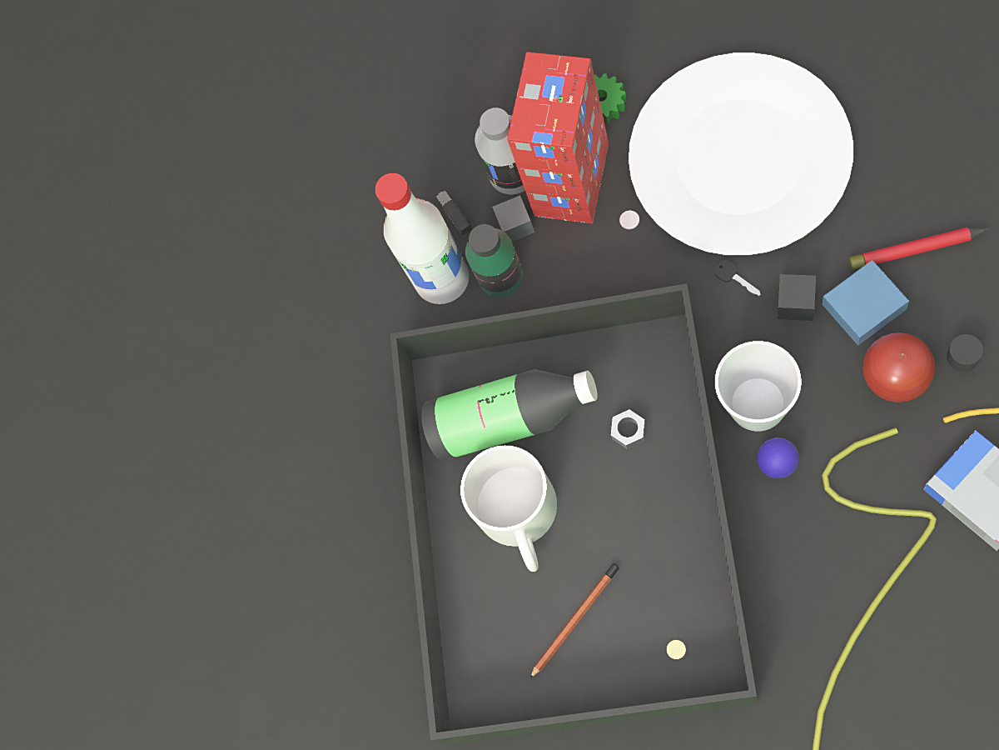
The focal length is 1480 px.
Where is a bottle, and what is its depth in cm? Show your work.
Location: (421, 242)
Opposite edges: (392, 252), (445, 223)
Size in pixels = √((445 - 392)² + (252 - 223)²) = 60 px
Physical size ≈ 5.9 cm
Depth = focal length × physical size / size in pixels = 1480 × 5.9 / 60 = 145.5 cm
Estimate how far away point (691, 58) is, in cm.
160.6
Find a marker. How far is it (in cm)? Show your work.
Location: (915, 247)
Opposite edges: (849, 263), (987, 229)
Size in pixels = √((987 - 849)² + (263 - 229)²) = 142 px
Physical size ≈ 14.1 cm
Depth = focal length × physical size / size in pixels = 1480 × 14.1 / 142 = 147.0 cm
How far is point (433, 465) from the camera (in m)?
1.516
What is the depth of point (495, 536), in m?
1.440
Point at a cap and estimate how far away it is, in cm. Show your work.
Location: (964, 352)
Opposite edges: (957, 370), (972, 335)
Size in pixels = √((972 - 957)² + (370 - 335)²) = 38 px
Physical size ≈ 3.8 cm
Depth = focal length × physical size / size in pixels = 1480 × 3.8 / 38 = 148.0 cm
